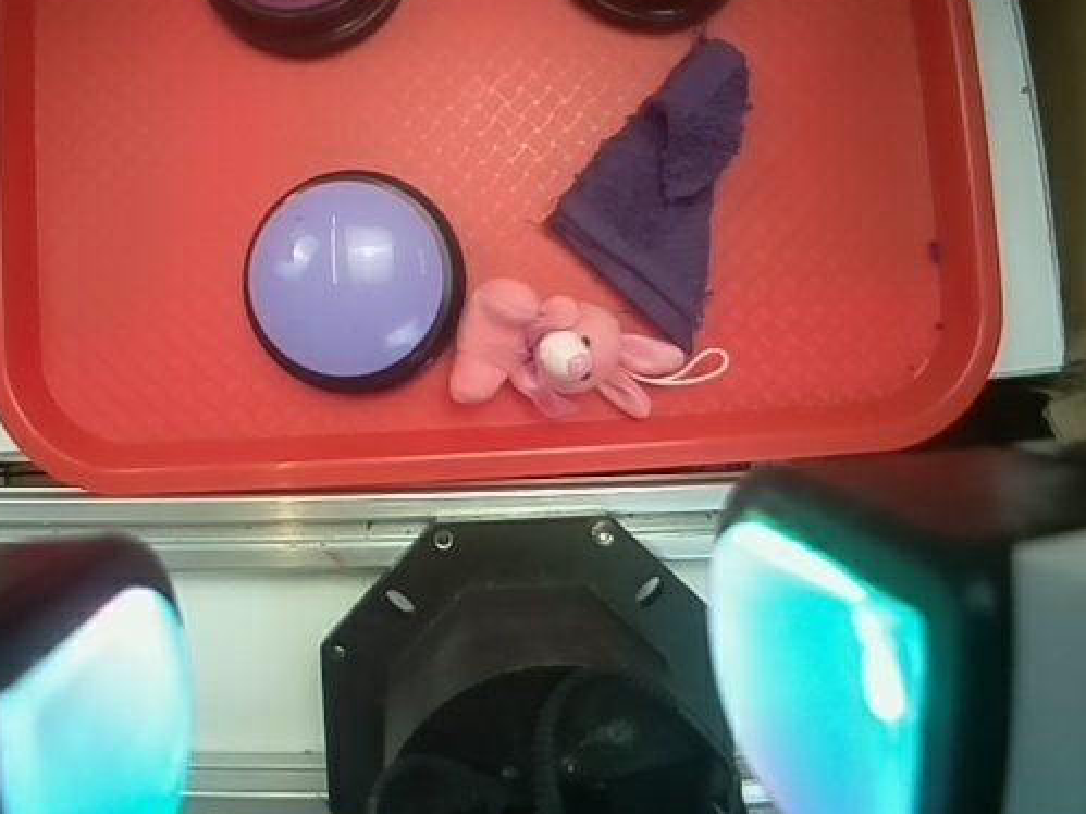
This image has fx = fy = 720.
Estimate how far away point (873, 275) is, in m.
0.295
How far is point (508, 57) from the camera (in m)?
0.292
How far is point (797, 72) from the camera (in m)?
0.296
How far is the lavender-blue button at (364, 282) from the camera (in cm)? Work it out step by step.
Actual size ≈ 7.5 cm
Edge pixels: (247, 282), (455, 282)
Size in pixels = 455 − 247 = 208 px
Depth = focal length × actual size / size in pixels = 720 × 7.5 / 208 = 26.0 cm
